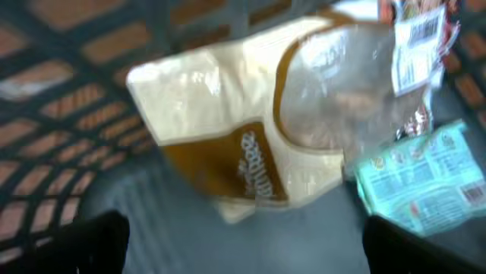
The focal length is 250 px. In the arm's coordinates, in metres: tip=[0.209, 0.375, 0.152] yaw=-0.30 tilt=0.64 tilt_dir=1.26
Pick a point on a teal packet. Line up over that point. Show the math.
Teal packet: at (421, 179)
Going straight down, the gripper lands at: (241, 206)
Offset right in the image: about 0.148 m
Offset up in the image: about 0.021 m
Image right, in the arm's axes = (cos(yaw), sin(yaw)) = (cos(-0.30), sin(-0.30)) = (0.955, -0.296)
Image up, in the arm's axes = (-sin(yaw), cos(yaw)) = (0.296, 0.955)
Move = offset right * image right + offset up * image up = 0.148 * (0.955, -0.296) + 0.021 * (0.296, 0.955) = (0.148, -0.024) m
Target = tip + move = (0.209, 0.375) + (0.148, -0.024) = (0.357, 0.351) m
Distance to move = sqrt(0.148^2 + (-0.024)^2) = 0.150 m
Lined up to begin with (within 0.02 m)? 0.150 >= 0.02, so no
